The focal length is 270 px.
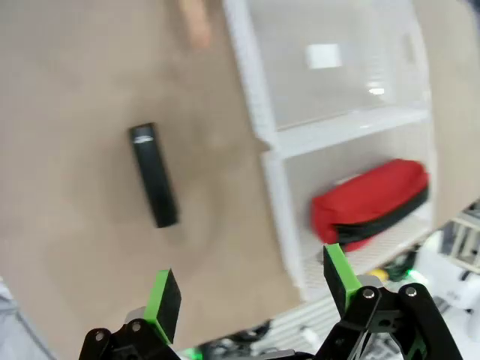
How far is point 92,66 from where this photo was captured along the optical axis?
0.267m

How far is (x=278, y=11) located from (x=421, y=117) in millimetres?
262

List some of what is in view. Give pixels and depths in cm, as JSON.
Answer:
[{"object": "black stapler", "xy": [154, 176], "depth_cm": 27.9}]

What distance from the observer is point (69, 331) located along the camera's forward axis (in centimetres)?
33.7

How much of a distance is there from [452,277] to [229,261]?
2.183 feet

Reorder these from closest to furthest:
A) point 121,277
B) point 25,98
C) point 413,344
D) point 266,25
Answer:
point 413,344
point 25,98
point 266,25
point 121,277

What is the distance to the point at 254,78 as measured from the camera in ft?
0.850

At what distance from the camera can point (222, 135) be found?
1.109 ft

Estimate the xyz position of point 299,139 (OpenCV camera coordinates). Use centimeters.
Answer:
(6.9, -5.2, 30.8)

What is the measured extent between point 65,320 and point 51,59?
37.9cm

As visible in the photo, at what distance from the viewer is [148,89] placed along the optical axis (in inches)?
11.68

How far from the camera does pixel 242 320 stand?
1.392 ft

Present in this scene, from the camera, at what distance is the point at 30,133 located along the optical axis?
26.0 cm

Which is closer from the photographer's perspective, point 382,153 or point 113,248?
point 113,248

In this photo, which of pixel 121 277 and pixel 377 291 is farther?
pixel 121 277

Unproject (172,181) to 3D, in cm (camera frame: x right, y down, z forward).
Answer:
(-8.4, -0.4, 33.3)

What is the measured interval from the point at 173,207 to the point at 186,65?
0.170m

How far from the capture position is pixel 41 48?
0.779 ft
